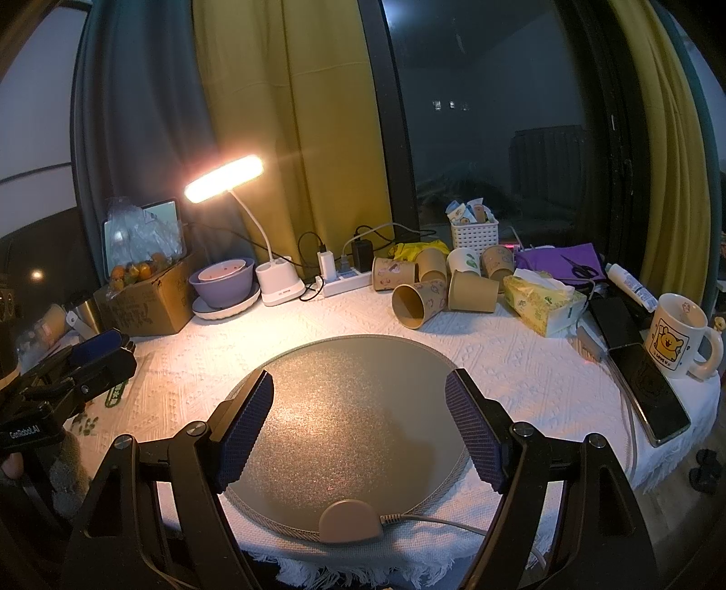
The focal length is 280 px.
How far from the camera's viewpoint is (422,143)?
708 millimetres

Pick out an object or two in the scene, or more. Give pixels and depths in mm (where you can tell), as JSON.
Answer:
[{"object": "mat", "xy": [345, 409], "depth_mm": 309}, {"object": "power strip", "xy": [347, 282], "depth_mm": 615}, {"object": "plate", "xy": [227, 311], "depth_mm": 566}, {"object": "tissue pack", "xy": [542, 302], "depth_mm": 344}, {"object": "mug", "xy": [679, 336]}, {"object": "lit desk lamp", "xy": [225, 178], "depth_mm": 456}]

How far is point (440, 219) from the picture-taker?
0.744m

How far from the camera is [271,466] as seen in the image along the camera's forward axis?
25.1cm

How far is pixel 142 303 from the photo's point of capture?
511mm

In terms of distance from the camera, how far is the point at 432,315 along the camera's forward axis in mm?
441

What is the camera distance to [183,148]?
58.3 cm

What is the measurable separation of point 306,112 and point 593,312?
698mm

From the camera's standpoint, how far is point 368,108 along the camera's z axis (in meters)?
0.567

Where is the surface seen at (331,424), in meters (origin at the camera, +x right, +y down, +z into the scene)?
(-0.034, 0.148, 0.294)

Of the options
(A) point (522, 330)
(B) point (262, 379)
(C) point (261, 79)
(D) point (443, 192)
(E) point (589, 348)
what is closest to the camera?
(B) point (262, 379)

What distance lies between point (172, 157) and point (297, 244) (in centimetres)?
47.8

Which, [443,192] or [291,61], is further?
[443,192]

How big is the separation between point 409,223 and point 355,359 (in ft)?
1.459

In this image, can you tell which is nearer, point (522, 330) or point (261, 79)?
point (522, 330)

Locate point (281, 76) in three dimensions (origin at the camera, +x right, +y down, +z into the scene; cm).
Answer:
(-18.9, -52.4, 49.2)

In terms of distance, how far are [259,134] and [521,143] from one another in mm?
810

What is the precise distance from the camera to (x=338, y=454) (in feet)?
0.843
